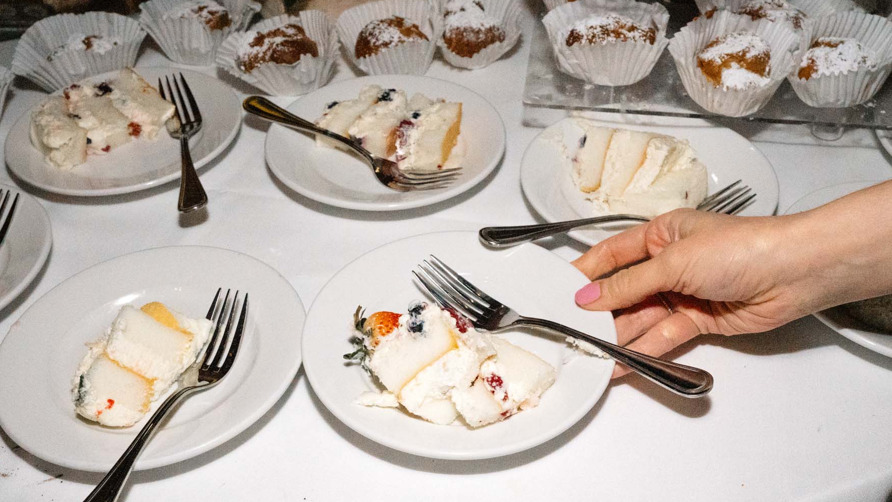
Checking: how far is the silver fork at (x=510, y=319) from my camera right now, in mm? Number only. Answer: 466
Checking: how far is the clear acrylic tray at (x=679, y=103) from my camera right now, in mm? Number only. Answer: 632
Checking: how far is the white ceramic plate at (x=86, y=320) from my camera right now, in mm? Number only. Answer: 478
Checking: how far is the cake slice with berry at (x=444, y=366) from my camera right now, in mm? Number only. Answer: 425
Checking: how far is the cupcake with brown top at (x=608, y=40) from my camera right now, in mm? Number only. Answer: 605
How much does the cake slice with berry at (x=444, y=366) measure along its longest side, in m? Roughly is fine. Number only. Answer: 0.09
